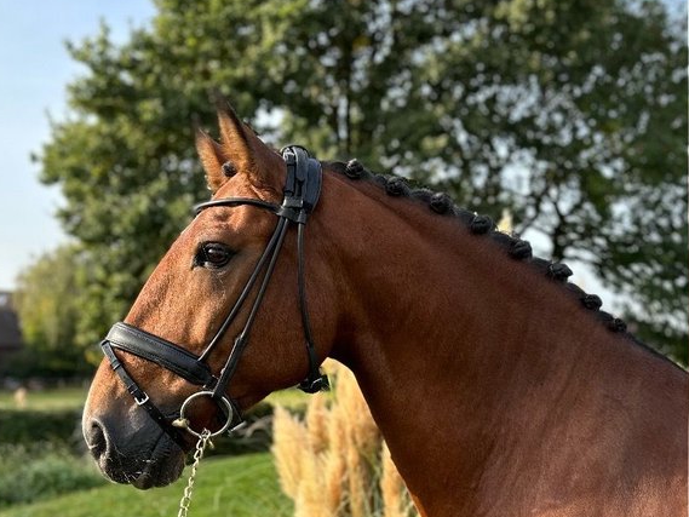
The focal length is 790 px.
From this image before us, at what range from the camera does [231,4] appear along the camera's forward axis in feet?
32.8

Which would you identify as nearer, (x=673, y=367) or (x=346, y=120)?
(x=673, y=367)

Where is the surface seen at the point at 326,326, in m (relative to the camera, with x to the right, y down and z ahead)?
(-0.04, 0.16, 1.79)

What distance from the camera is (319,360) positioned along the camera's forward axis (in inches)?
69.9

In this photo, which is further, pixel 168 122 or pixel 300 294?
pixel 168 122

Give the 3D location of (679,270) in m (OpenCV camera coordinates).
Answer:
(4.49, 0.19, 10.92)

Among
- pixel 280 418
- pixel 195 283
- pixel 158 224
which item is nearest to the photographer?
pixel 195 283

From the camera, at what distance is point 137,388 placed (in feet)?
5.51

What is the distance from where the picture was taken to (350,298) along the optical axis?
182cm

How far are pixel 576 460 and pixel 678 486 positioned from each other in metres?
0.21

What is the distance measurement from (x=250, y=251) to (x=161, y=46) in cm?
918

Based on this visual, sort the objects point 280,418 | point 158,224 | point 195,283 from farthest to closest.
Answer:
point 158,224 → point 280,418 → point 195,283

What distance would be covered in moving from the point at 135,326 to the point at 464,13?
9519mm

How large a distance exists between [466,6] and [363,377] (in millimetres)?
9258

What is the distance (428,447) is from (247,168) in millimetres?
757

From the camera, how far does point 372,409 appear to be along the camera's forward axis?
74.1 inches

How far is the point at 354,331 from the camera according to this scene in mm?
1844

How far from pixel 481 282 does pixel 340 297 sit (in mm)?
332

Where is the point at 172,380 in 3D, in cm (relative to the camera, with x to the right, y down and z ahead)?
(-38, 27, 170)

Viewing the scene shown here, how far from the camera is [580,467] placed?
1713 millimetres

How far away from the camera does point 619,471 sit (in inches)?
66.9

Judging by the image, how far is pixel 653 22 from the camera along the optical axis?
11385 mm
